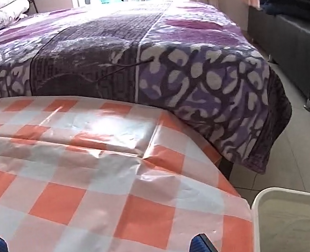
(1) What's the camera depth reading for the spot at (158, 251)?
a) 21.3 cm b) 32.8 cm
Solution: a)
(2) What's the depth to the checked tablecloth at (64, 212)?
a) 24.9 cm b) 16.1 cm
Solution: a)
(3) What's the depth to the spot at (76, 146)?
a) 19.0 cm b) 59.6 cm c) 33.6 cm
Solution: c)
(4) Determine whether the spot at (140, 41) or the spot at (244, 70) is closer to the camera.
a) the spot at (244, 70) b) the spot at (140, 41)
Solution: a)
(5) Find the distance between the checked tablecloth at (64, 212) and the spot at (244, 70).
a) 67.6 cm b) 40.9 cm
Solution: b)
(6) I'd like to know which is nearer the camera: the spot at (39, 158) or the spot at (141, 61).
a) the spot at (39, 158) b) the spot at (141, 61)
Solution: a)
